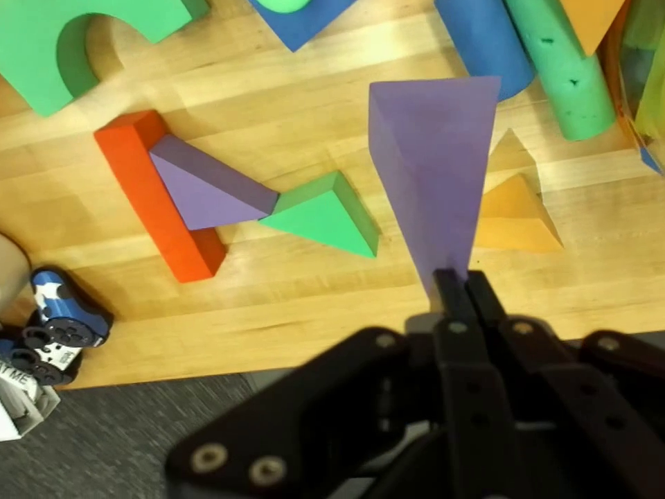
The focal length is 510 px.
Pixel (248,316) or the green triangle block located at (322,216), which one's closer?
green triangle block located at (322,216)
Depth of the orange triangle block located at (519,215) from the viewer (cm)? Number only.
35.7
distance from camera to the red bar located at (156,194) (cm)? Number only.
42.1
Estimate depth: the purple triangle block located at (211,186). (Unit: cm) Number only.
40.9
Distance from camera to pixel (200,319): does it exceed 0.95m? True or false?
False.
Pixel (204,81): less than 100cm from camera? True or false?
True.
